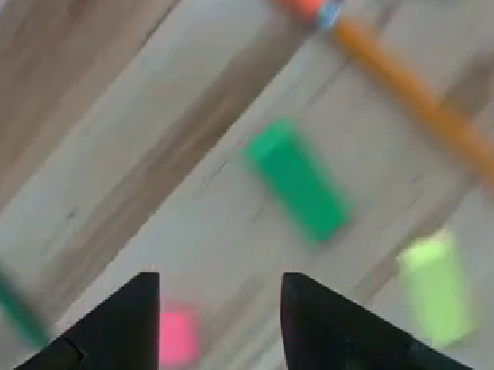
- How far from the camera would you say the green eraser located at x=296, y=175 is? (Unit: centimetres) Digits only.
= 20.0
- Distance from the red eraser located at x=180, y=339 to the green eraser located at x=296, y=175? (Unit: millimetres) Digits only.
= 82
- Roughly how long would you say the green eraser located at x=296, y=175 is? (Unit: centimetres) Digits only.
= 5.0
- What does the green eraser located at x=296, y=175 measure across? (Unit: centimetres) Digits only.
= 2.0
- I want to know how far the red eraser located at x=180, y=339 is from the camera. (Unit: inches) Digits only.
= 8.4
